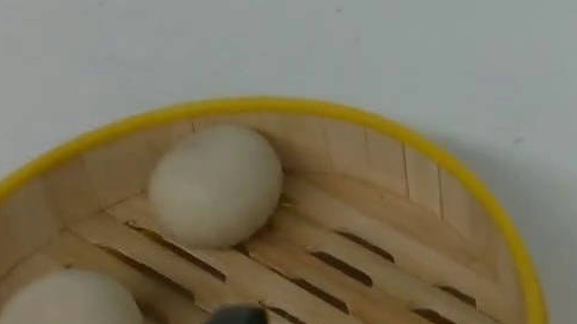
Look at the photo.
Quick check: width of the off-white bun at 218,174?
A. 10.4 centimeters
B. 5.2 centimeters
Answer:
B
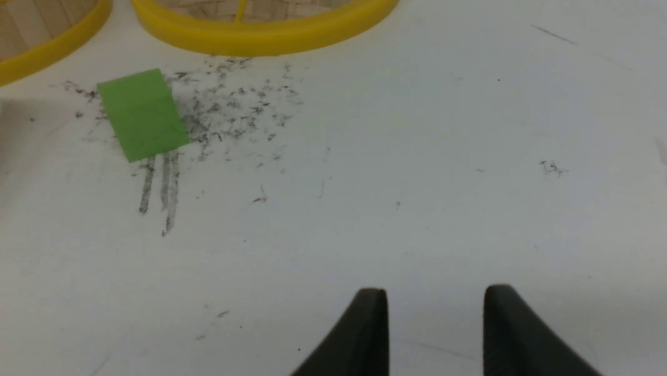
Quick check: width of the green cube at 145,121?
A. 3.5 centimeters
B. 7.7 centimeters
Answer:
A
